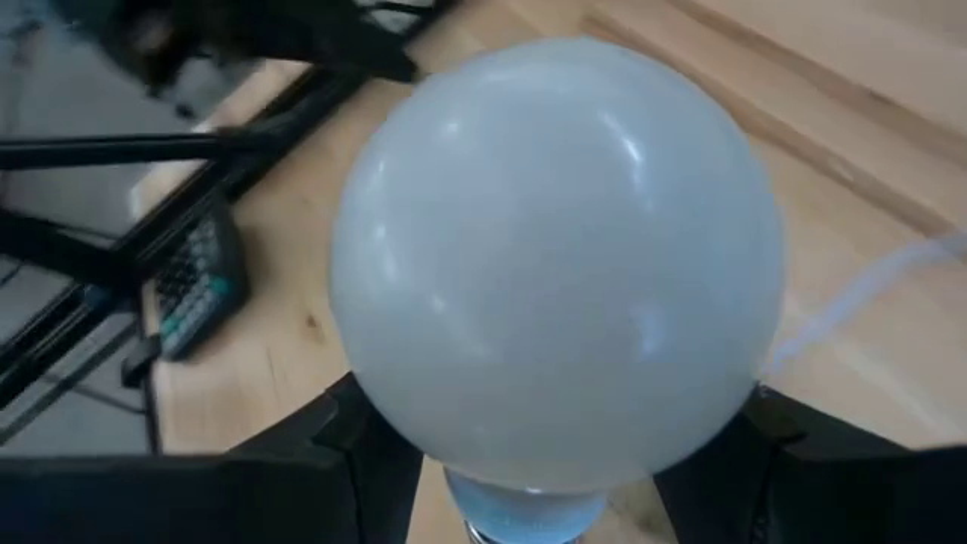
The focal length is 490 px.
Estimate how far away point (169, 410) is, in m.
0.451
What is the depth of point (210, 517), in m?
0.037
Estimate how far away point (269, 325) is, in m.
0.439
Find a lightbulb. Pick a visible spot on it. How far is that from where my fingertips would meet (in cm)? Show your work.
Where the fingertips would meet: at (526, 355), depth ≈ 10.9 cm
Lightbulb: at (558, 244), depth ≈ 5.2 cm
Forward = object depth - fingertip depth = 5.2 - 10.9 = -5.7 cm
Right of the fingertips ≈ -0.2 cm
Down from the fingertips ≈ -2.1 cm
Distance = √(forward² + right² + down²) = √((-5.7)² + (-0.2)² + (-2.1)²) = 6.1 cm
